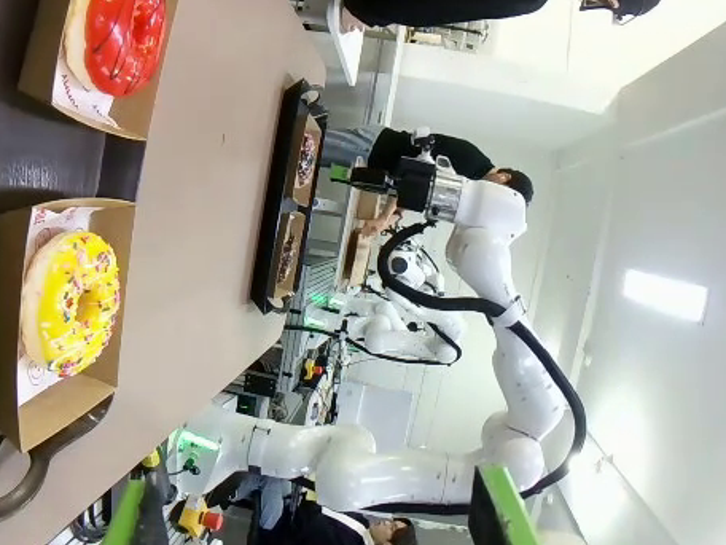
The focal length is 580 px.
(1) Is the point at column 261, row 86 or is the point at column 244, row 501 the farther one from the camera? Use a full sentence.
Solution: Measured from the camera, the farther of the point at column 261, row 86 and the point at column 244, row 501 is the point at column 244, row 501.
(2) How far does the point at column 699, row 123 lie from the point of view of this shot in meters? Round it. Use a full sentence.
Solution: The photo places the point at column 699, row 123 at a depth of 2.2 m.
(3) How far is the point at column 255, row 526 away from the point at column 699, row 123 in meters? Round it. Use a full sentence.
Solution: The segment joining the point at column 255, row 526 and the point at column 699, row 123 has a length of 3.0 m.
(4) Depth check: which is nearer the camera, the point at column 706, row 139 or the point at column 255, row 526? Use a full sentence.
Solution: Of the point at column 255, row 526 and the point at column 706, row 139, the one nearer the lens is the point at column 706, row 139.
